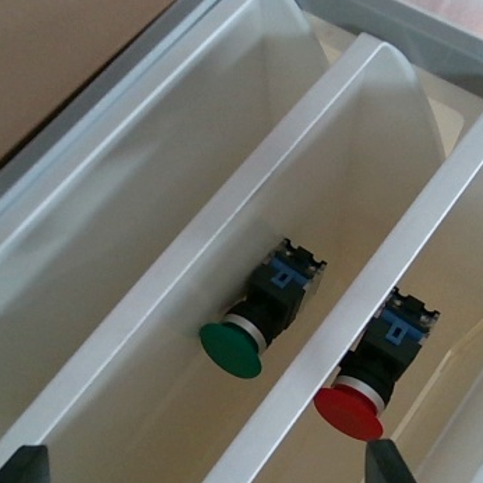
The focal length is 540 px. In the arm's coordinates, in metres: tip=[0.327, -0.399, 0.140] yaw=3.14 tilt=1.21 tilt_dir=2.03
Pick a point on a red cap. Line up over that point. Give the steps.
Red cap: at (344, 408)
Spot straight below the gripper: (210, 454)
Error right in the image ≈ 0.058 m
Error up in the image ≈ -0.078 m (measured parallel to the ground, though from here the point appears above the landing spot)
Image right, in the arm's axes = (cos(yaw), sin(yaw)) = (cos(3.14), sin(3.14)) = (-1.000, 0.002)
Image up, in the arm's axes = (-sin(yaw), cos(yaw)) = (-0.002, -1.000)
Move = error right × image right + error up × image up = 0.058 × (-1.000, 0.002) + (-0.078) × (-0.002, -1.000) = (-0.058, 0.078) m
Goal = tip + move = (0.327, -0.399) + (-0.058, 0.078) = (0.269, -0.321) m
Length of the move = √((-0.058)² + 0.078²) = 0.097 m
Lined up to begin with (within 0.02 m)? 0.097 ≥ 0.02, so no
